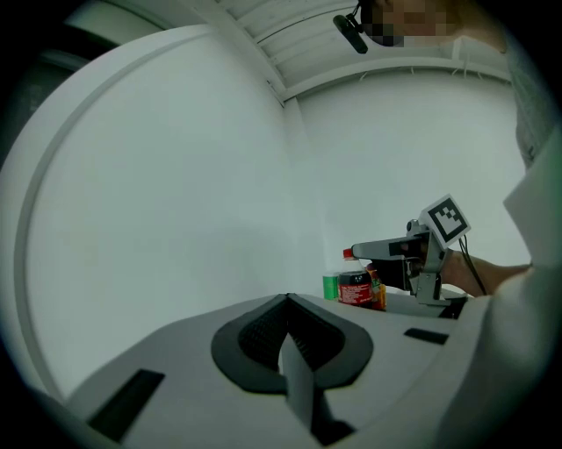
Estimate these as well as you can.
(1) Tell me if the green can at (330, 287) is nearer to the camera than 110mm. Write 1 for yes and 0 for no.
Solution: 0
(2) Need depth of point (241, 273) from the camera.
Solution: The camera is 369mm from point (241, 273).
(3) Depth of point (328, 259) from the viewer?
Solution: The camera is 684mm from point (328, 259).
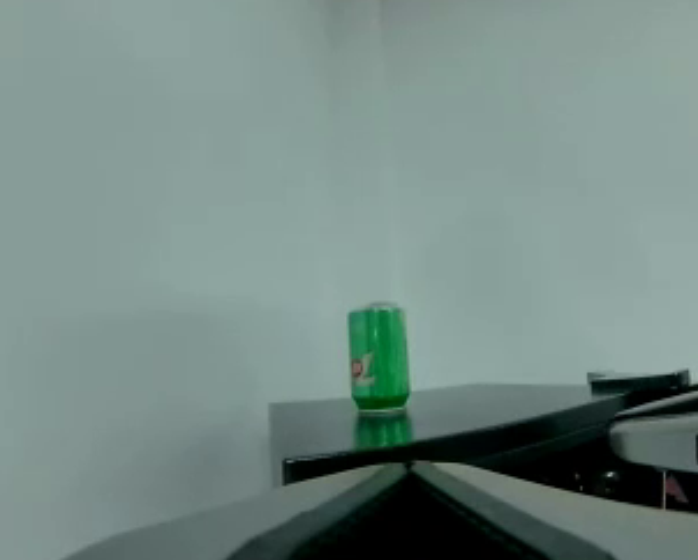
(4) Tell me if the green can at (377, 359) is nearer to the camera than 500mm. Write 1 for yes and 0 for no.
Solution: 1
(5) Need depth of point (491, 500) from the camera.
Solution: The camera is 74mm from point (491, 500).
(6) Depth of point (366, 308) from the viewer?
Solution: The camera is 363mm from point (366, 308).
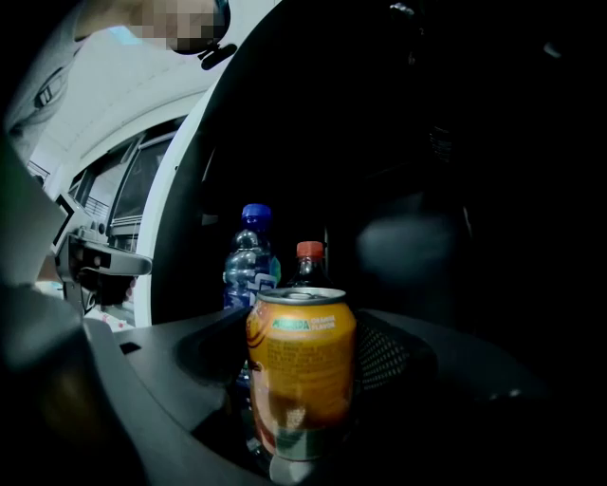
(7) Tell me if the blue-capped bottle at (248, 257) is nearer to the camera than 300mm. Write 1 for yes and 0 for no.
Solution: 1
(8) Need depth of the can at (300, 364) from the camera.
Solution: The camera is 57mm from the can at (300, 364).
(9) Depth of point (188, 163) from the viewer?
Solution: The camera is 153mm from point (188, 163).
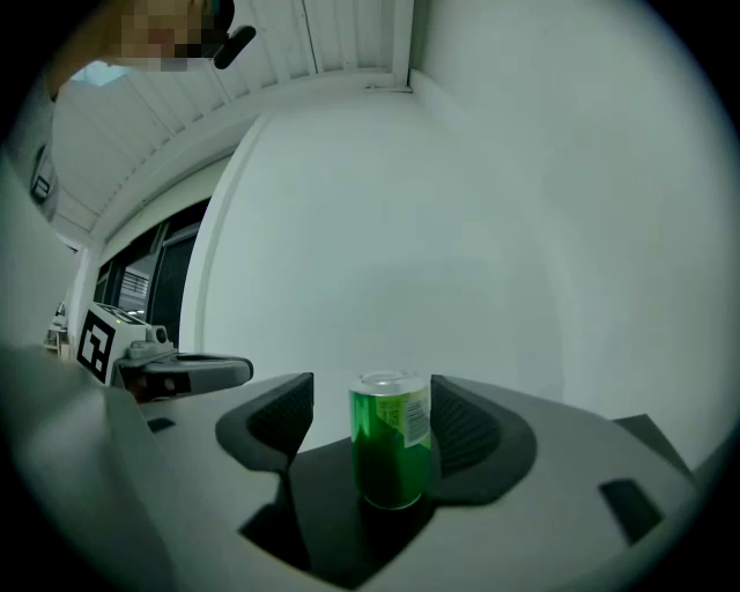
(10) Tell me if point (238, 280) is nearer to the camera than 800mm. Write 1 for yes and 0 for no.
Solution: 1
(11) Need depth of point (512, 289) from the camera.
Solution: The camera is 393mm from point (512, 289).
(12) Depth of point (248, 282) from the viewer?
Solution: The camera is 441mm from point (248, 282).
